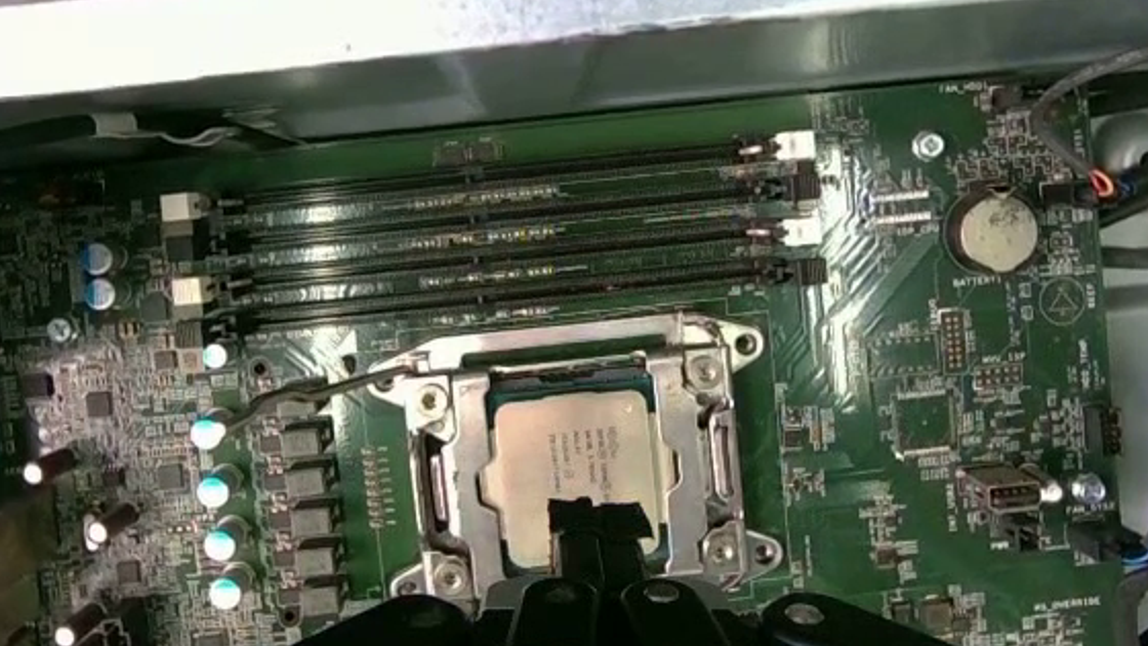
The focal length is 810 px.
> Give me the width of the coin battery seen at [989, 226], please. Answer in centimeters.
~2.3 centimeters
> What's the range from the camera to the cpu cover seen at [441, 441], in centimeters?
~20.7 centimeters
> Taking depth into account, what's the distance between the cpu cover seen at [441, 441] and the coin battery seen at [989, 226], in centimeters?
~15.0 centimeters
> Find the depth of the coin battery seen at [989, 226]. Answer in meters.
~0.204 meters
